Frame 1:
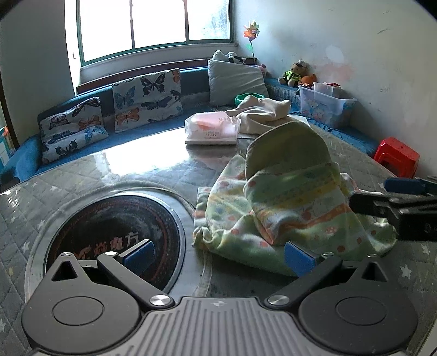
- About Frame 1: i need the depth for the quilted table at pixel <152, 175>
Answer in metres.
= 0.381
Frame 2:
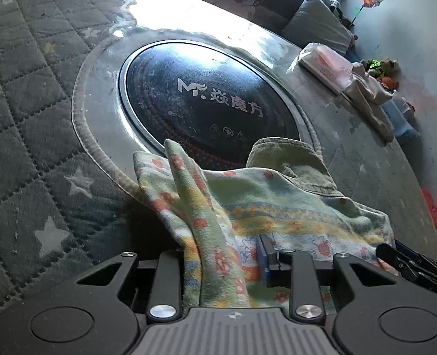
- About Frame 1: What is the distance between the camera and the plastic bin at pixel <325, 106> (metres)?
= 1.327
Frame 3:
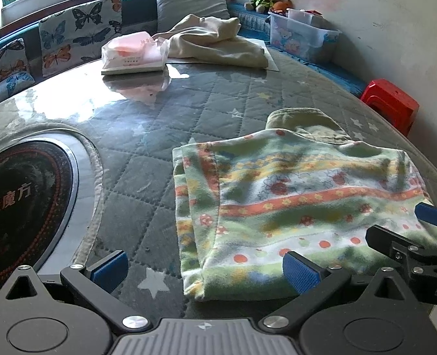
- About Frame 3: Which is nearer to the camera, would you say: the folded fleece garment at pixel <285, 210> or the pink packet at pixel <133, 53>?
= folded fleece garment
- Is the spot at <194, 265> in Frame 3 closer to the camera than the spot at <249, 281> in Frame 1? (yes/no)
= Yes
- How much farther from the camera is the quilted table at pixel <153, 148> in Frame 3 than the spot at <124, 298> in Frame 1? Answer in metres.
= 0.206
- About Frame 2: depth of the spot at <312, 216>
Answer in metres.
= 0.197
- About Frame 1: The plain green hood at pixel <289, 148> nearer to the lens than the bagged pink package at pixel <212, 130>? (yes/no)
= Yes
